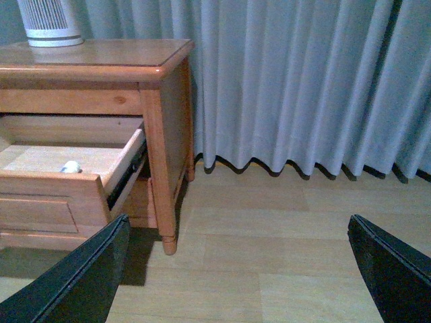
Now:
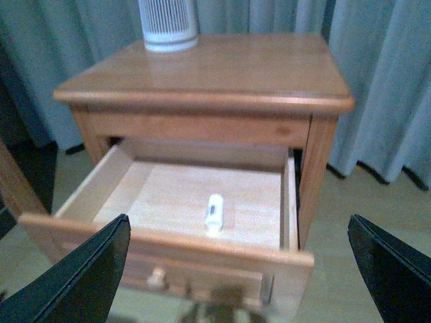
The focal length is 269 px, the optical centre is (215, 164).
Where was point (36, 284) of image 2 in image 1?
on the gripper
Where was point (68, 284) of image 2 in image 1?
on the gripper
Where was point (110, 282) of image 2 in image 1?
on the gripper
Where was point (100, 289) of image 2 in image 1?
on the gripper
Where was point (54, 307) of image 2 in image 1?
on the gripper
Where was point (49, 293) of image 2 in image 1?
on the gripper
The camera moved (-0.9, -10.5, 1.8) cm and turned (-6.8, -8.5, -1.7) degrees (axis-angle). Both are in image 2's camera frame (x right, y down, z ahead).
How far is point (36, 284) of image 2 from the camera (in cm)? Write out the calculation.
Same point in image 1: it moves with the camera, so can't triangulate
Depth by eye ≈ 6.6 cm
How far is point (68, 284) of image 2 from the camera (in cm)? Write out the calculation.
Same point in image 1: it moves with the camera, so can't triangulate
Depth by eye ≈ 6.6 cm
